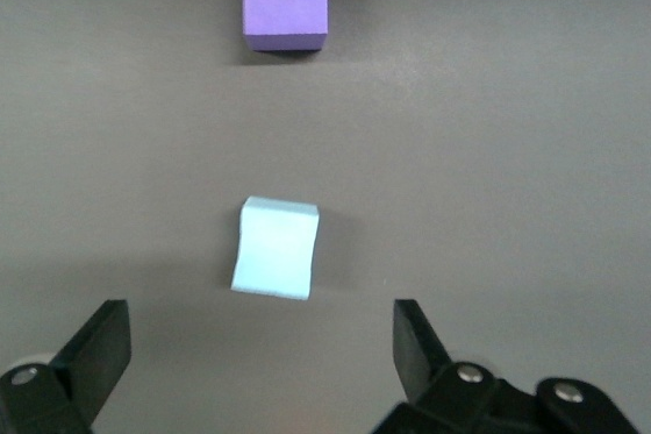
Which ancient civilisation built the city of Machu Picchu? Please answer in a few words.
The Inca civilisation
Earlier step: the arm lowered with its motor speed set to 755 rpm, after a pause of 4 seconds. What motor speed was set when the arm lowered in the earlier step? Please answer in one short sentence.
The motor speed was set to 755 rpm.
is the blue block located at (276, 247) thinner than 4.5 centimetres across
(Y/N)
N
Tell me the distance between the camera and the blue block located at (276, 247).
36.1 centimetres
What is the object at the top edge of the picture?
It is a purple block, partly cut off by the edge of the picture.
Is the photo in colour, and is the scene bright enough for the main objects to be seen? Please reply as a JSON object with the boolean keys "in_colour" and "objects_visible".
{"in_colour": true, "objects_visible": true}
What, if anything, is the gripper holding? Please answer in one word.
Nothing
